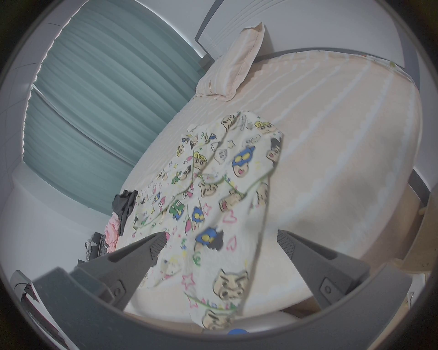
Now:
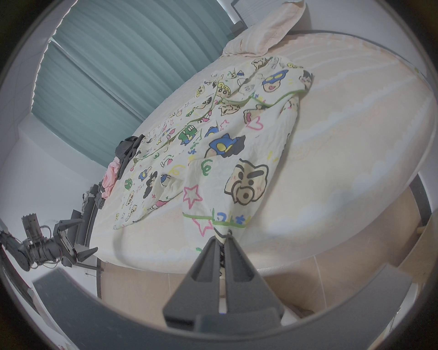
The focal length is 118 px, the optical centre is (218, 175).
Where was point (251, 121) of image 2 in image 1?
[227, 213]
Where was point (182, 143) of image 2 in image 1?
[174, 217]
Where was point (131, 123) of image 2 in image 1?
[122, 168]
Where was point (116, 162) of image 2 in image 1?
[115, 219]
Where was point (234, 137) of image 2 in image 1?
[215, 228]
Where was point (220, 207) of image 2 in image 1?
[212, 299]
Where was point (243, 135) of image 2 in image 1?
[222, 230]
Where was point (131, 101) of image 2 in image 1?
[119, 148]
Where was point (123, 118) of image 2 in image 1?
[114, 165]
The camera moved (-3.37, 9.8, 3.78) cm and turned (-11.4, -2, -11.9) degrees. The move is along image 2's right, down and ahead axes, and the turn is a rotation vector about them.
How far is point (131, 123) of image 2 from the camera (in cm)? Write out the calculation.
In image 1: (122, 168)
Lens distortion: too large to triangulate
Depth ~ 148.5 cm
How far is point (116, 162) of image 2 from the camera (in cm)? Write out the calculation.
In image 1: (115, 219)
Lens distortion: too large to triangulate
Depth ~ 57.1 cm
